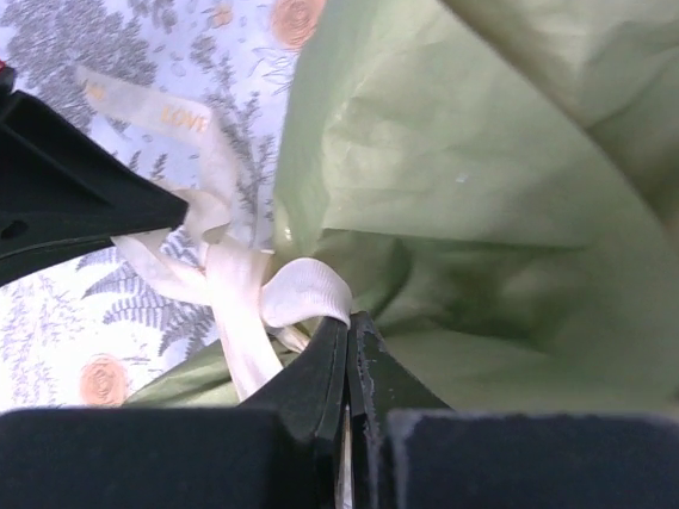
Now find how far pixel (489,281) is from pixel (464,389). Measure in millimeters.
42 mm
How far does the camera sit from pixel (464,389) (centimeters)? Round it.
18 cm
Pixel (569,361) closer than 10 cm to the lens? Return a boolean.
False
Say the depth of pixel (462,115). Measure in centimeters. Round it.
16 cm
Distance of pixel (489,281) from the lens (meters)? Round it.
0.20 m
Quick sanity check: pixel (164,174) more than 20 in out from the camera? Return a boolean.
False
